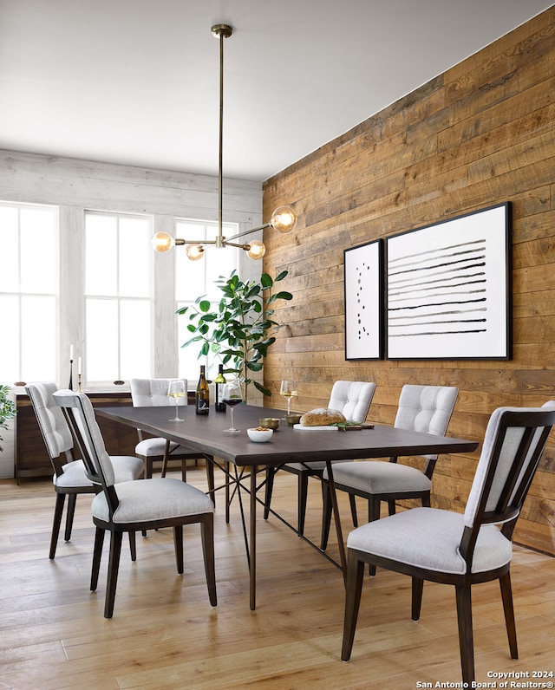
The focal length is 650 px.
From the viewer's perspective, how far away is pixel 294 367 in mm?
6359

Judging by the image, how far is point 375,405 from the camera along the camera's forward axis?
501 cm

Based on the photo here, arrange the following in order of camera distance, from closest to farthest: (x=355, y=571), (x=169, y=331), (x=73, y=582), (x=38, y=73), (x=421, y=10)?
(x=355, y=571)
(x=73, y=582)
(x=421, y=10)
(x=38, y=73)
(x=169, y=331)

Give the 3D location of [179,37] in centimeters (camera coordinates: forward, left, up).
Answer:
(391, 59, 186)

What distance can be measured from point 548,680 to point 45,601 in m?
2.00

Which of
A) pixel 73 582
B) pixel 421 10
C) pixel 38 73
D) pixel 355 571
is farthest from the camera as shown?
pixel 38 73

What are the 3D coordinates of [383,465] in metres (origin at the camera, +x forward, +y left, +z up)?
(3.37, -0.55, -0.62)

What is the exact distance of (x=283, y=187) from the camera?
21.8ft

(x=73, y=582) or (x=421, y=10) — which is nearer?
(x=73, y=582)

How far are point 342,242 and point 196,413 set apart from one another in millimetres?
2313

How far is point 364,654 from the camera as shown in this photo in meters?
2.26

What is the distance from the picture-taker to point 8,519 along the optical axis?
426cm

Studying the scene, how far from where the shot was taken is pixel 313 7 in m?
3.61

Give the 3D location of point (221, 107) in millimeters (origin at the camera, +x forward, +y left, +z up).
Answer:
(3926, 339, 1437)

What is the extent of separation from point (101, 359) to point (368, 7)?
4.10m

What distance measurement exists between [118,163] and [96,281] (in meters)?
1.19

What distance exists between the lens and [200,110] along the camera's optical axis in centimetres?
505

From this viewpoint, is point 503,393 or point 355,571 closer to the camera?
point 355,571

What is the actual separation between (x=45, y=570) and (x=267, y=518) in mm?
1483

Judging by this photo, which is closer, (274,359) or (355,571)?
(355,571)

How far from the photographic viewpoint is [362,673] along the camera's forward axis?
2.12 metres

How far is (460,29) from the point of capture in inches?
150

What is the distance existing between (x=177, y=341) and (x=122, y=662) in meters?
4.66
